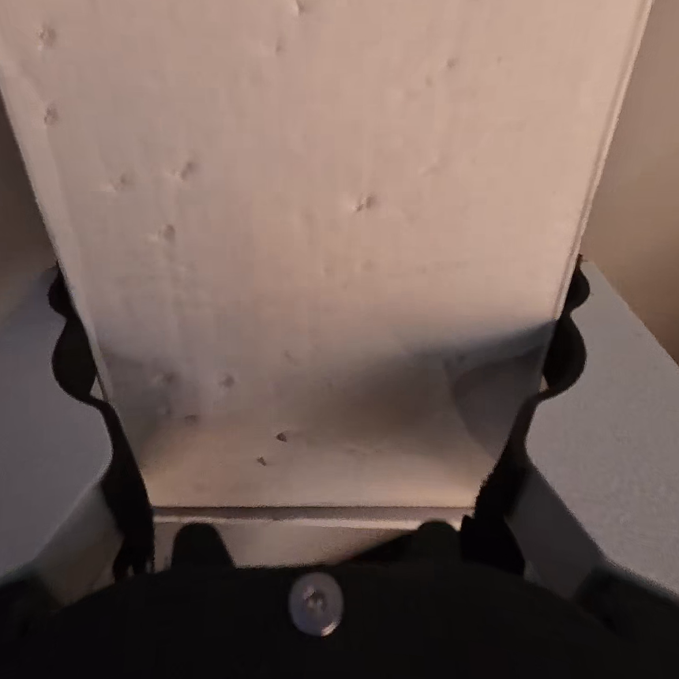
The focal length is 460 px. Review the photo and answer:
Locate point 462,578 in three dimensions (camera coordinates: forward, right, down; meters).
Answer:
(0.057, 0.013, 0.026)

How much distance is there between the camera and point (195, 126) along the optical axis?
0.07m

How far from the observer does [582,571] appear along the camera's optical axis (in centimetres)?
6.5

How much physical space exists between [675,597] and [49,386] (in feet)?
0.32

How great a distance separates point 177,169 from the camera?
0.08 metres

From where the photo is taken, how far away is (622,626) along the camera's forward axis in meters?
0.06

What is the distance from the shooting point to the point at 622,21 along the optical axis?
67 mm

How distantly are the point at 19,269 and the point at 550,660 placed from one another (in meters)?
0.17

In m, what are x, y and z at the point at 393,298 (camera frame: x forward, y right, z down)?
(0.097, 0.011, -0.010)

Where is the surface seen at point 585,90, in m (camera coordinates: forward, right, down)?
(0.073, 0.040, -0.042)

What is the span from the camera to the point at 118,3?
62 millimetres

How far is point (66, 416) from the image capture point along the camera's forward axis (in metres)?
0.08

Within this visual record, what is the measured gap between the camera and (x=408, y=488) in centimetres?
13.6

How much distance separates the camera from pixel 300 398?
113mm
